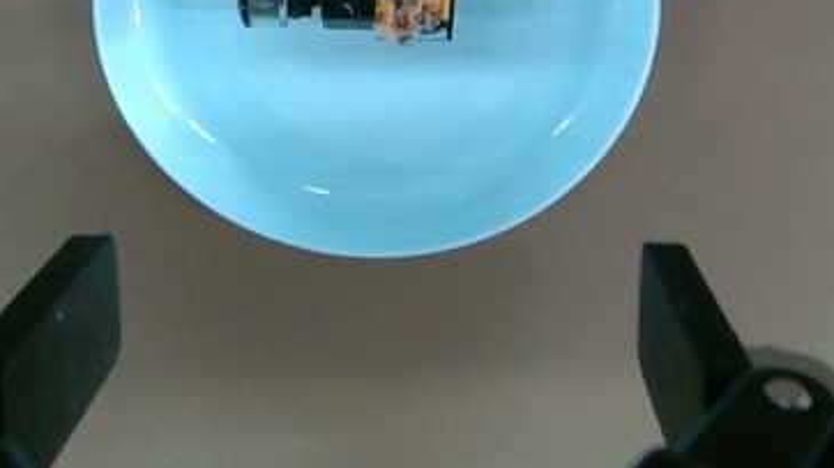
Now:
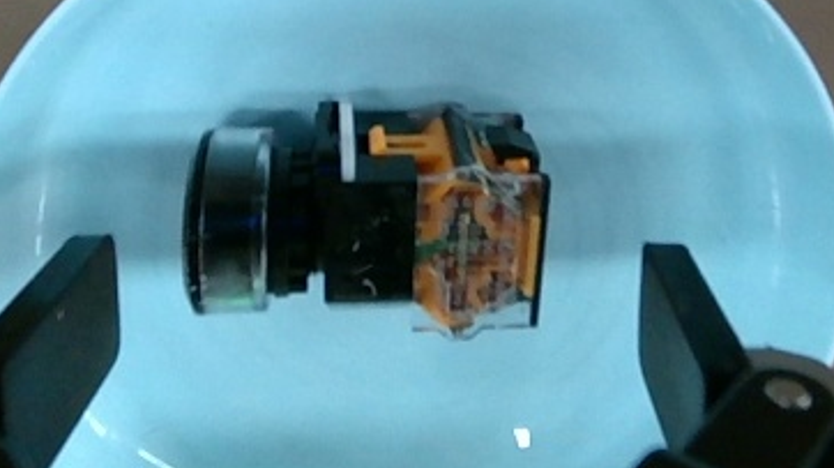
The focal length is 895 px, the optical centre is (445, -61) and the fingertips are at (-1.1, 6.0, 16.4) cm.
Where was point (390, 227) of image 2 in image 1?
out of view
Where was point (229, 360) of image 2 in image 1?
[255, 67]
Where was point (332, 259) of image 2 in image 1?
out of view
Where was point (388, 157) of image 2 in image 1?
out of view
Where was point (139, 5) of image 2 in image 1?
out of view
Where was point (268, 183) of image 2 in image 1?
out of view
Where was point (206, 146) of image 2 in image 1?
out of view
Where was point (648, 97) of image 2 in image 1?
out of view
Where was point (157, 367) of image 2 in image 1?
[210, 71]
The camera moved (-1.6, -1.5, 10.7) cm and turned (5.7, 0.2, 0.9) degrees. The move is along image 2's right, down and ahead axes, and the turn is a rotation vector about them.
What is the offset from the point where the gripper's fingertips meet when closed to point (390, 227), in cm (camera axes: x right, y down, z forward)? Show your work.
Match in image 1: out of view, so can't triangulate
Estimated depth ≈ 16.6 cm
Right of the camera = (x − centre x) × depth / focal length = (390 − 445) × 16.6 / 895 = -1.0 cm
Down from the camera = (y − centre y) × depth / focal length = (227 − (-61)) × 16.6 / 895 = 5.3 cm
From the fingertips = (right, down, depth) − fingertips = (-1.0, 5.3, 16.6) − (-1.1, 6.0, 16.4) = (0.1, -0.7, 0.2) cm
Between the fingers? yes
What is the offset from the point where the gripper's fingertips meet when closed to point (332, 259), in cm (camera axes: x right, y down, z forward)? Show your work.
Match in image 1: out of view, so can't triangulate
Estimated depth ≈ 16.7 cm
Right of the camera = (x − centre x) × depth / focal length = (332 − 445) × 16.7 / 895 = -2.1 cm
Down from the camera = (y − centre y) × depth / focal length = (259 − (-61)) × 16.7 / 895 = 6.0 cm
From the fingertips = (right, down, depth) − fingertips = (-2.1, 6.0, 16.7) − (-1.1, 6.0, 16.4) = (-1.0, 0.0, 0.3) cm
Between the fingers? yes
